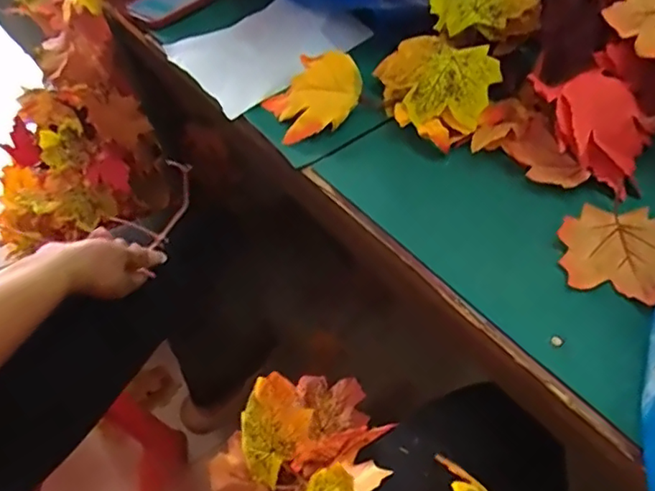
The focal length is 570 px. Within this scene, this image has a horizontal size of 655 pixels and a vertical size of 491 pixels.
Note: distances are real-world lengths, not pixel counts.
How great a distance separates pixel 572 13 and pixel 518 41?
7.0cm

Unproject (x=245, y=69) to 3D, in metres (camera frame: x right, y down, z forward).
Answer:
(-0.083, -0.177, 0.574)

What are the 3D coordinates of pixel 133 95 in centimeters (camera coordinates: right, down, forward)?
(-29.4, -22.9, 86.5)

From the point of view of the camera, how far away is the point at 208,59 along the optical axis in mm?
585

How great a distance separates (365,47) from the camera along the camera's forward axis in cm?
60.6

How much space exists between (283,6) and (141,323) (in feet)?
2.351

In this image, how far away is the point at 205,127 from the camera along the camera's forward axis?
103.1 centimetres

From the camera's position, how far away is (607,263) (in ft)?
1.322

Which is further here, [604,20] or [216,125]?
[216,125]

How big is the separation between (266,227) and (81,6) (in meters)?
0.522

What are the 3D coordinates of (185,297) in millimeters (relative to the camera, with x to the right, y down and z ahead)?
(-287, 105, 1151)

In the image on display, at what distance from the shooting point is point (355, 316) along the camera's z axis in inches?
45.45

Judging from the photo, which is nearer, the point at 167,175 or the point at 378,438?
the point at 378,438

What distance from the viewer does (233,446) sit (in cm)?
47.6

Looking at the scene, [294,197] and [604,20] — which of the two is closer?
[604,20]

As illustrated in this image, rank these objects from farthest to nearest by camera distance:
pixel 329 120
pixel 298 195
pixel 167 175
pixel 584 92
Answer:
pixel 298 195 → pixel 167 175 → pixel 329 120 → pixel 584 92

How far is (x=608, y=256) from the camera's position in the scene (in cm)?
40.6

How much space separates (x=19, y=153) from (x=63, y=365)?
0.456 meters

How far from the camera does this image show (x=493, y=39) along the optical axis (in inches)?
20.15

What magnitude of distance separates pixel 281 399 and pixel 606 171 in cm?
30.3

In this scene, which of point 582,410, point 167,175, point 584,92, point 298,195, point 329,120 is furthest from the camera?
point 298,195

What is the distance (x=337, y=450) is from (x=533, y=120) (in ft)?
1.064

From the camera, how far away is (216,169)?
1.088m
